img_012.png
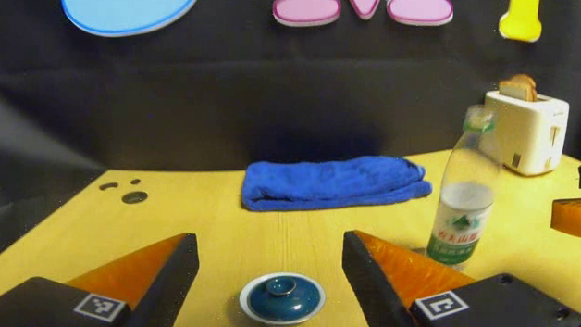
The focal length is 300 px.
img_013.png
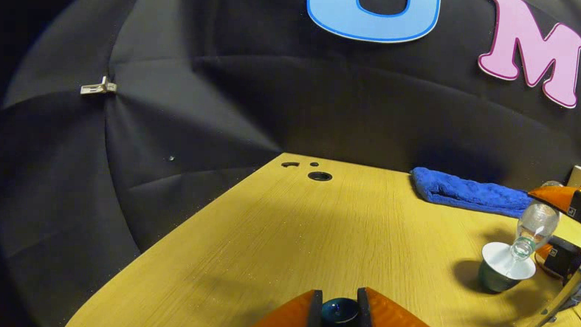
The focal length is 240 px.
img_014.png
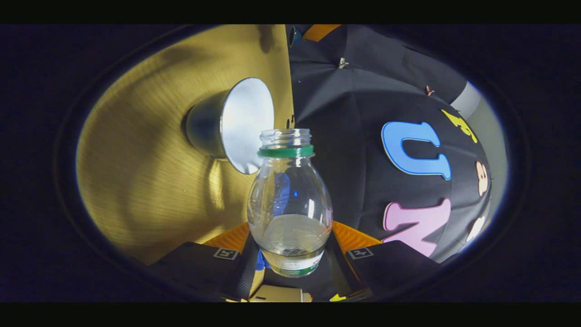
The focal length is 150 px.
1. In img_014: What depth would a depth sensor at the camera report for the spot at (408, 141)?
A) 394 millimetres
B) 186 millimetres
A
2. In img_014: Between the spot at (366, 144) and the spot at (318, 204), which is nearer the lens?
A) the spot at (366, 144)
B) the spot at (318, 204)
B
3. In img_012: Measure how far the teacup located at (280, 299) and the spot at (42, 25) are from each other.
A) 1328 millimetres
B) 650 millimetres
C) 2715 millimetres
B
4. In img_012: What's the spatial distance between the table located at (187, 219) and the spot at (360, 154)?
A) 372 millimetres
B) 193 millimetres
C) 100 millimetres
A
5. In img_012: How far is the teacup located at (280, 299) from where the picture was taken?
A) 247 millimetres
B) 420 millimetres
A
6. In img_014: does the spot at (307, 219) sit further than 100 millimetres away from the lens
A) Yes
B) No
B
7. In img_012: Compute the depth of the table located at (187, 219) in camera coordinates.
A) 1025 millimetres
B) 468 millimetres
B
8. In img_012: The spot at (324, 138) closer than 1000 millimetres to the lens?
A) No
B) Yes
B
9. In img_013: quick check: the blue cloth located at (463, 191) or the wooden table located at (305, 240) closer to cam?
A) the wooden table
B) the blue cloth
A
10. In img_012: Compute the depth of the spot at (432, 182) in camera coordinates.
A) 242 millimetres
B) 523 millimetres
B
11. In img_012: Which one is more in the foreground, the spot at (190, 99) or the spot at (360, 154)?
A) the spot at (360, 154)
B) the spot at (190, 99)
B
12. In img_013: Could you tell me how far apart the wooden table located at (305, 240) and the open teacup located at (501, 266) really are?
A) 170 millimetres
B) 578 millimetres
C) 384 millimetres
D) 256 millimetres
D
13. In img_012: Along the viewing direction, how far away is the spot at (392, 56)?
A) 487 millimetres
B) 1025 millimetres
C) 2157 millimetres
A
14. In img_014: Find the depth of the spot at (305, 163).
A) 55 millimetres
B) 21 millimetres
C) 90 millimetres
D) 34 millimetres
C
